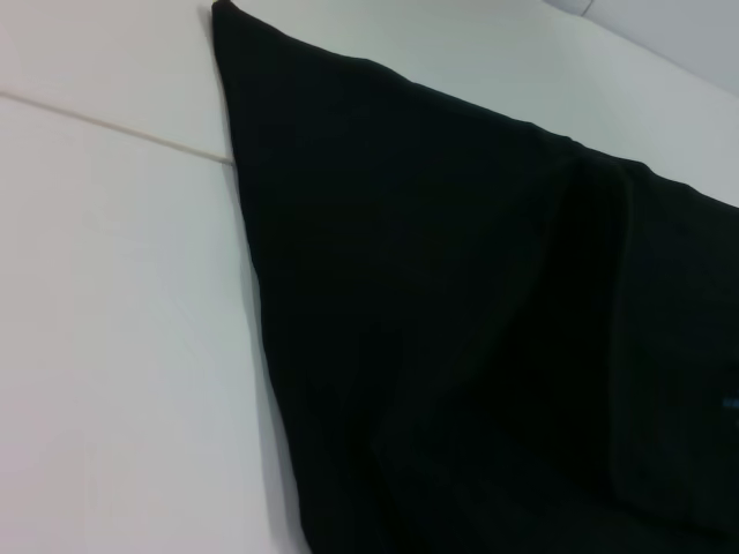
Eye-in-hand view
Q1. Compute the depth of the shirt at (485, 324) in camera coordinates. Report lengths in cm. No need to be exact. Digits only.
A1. 31

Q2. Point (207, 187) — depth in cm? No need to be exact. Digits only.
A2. 30

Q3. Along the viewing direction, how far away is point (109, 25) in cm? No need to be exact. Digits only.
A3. 36

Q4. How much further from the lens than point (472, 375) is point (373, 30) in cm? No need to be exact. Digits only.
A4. 24

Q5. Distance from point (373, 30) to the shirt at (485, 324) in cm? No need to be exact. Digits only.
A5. 30

